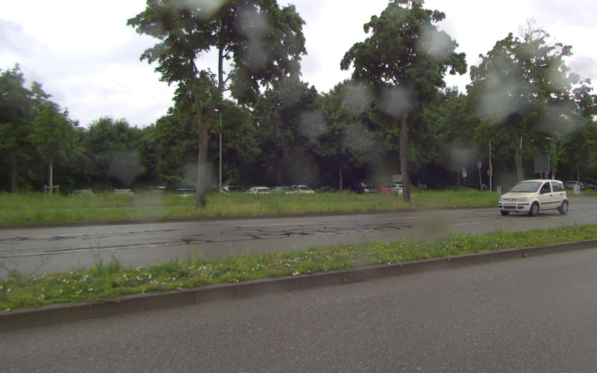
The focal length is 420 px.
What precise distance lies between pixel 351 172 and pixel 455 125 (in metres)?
15.0

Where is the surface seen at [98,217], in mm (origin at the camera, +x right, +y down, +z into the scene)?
(-7153, 1043, 15451)

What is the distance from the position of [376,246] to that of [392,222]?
714 cm

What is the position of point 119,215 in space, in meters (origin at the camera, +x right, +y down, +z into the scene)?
(-6.62, 1.02, 15.90)

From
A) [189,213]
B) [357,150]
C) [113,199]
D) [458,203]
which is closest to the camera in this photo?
[189,213]

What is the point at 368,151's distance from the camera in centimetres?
4874

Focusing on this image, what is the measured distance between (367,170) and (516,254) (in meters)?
45.8

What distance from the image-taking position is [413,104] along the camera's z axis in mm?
23421

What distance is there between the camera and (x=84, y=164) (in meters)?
37.7

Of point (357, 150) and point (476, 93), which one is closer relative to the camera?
point (476, 93)

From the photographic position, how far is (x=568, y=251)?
7.76 meters

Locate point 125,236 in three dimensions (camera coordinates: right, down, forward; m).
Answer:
(-4.25, 1.17, 10.60)

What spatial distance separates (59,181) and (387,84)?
2973 cm

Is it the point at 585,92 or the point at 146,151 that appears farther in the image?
the point at 146,151

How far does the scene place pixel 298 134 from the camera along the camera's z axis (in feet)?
149

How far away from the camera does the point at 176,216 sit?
16.6 m

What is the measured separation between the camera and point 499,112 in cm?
2736

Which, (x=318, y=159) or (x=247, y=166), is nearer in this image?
(x=247, y=166)

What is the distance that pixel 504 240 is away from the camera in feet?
25.7

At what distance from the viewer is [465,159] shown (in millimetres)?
65904

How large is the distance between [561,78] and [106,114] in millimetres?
38783

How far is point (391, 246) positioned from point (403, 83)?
60.8ft

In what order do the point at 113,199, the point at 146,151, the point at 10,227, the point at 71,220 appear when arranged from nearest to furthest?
1. the point at 10,227
2. the point at 71,220
3. the point at 113,199
4. the point at 146,151
